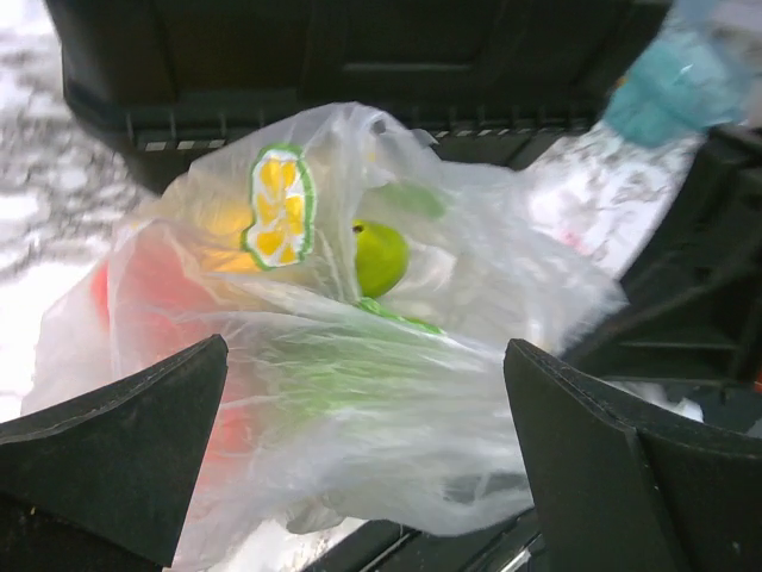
- How far is the yellow citrus slice @ <280, 209> in front of your fingers, counting only the gripper's forward direction? Say it as you would aloud.
- Eight centimetres.
- Figure out whether the yellow citrus slice @ <280, 209> lies left or right of the hand.
- Left.
- Distance of the bag @ <357, 404> from the gripper fingertips? Say it as you would aloud.
- Five centimetres.
